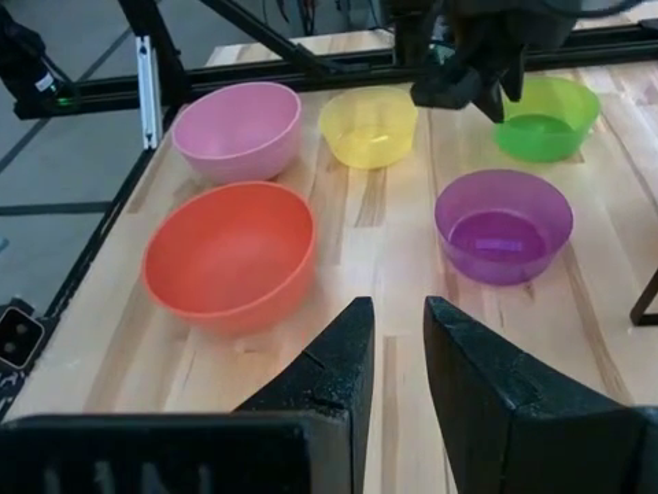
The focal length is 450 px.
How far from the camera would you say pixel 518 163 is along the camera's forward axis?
0.486 meters

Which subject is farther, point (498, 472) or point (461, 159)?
point (461, 159)

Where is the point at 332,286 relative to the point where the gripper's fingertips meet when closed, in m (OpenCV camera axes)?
(-0.015, 0.018, 0.313)

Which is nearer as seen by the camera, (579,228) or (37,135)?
(579,228)

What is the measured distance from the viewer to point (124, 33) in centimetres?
345.3

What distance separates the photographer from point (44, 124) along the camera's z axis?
105.22 inches

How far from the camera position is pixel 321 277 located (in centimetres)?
43.0

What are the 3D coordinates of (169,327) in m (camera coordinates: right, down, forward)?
(-0.146, 0.074, 0.425)

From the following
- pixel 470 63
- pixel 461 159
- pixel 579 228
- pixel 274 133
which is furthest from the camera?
pixel 274 133

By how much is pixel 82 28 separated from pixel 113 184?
232.6 cm

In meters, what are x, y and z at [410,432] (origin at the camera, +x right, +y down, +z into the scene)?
(0.060, 0.135, 0.318)

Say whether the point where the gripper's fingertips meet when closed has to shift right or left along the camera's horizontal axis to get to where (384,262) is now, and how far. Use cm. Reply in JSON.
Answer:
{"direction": "right", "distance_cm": 3.5}

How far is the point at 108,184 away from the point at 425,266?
205.6 cm

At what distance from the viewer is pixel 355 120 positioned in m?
0.587

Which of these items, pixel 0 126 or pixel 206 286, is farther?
pixel 0 126

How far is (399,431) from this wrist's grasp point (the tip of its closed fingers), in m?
0.244

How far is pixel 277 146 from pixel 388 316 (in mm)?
218

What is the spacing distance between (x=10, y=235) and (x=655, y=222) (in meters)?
2.329

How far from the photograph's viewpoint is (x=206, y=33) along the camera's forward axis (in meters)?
2.542

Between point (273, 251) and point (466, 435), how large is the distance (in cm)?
37.3

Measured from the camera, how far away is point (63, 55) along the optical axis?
3.352 metres

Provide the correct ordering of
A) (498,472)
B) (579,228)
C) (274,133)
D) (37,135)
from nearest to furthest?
(498,472)
(579,228)
(274,133)
(37,135)

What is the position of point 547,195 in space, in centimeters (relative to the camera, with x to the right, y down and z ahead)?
(20.4, -4.8, 40.1)

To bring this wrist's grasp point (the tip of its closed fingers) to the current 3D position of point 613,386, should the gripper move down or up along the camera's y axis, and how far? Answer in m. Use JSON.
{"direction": "down", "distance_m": 0.083}

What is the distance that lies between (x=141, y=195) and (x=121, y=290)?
0.150 metres

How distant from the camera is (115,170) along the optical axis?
2191mm

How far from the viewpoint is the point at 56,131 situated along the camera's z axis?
102.32 inches
